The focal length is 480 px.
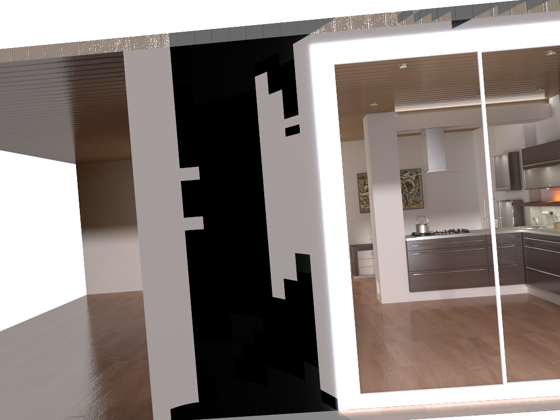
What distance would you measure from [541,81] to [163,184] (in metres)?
4.65

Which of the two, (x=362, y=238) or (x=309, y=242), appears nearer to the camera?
(x=309, y=242)

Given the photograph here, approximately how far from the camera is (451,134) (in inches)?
383

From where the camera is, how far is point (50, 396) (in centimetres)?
422

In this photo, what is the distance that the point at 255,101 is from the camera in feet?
11.4

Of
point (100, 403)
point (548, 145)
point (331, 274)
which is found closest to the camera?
point (331, 274)

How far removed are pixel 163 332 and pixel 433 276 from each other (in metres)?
4.43

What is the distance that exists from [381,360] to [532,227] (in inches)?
157

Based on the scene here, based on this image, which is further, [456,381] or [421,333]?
[421,333]

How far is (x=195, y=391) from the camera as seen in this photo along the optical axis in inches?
138

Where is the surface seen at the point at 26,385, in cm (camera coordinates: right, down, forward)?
(-240, 166, 458)

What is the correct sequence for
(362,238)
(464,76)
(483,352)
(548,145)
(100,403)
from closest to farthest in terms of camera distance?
(100,403)
(483,352)
(464,76)
(548,145)
(362,238)

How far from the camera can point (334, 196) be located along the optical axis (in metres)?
3.48

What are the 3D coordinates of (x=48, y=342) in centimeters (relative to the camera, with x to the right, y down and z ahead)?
(-296, 169, 621)

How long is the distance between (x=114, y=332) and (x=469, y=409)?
4638 mm

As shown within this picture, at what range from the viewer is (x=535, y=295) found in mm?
6596

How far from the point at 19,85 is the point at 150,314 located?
7.59ft

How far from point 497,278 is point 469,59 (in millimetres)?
2139

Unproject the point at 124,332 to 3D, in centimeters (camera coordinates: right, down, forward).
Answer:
(-204, 162, 638)

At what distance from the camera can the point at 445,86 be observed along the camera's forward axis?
5.49m

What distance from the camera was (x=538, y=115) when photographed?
679cm

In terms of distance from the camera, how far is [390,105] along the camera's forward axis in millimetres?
6398
